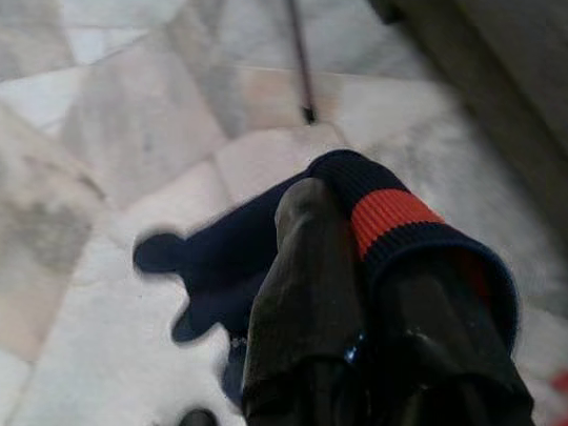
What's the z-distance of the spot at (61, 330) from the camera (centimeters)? It's 68.2 centimeters away.
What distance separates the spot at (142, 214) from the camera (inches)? 29.5 inches from the camera.
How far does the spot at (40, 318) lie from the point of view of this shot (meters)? About 0.689 meters.
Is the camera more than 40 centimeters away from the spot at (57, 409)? yep
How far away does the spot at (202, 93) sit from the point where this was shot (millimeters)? 832 millimeters or so.
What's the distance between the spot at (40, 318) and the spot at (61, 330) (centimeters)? I get 4.3 centimeters.
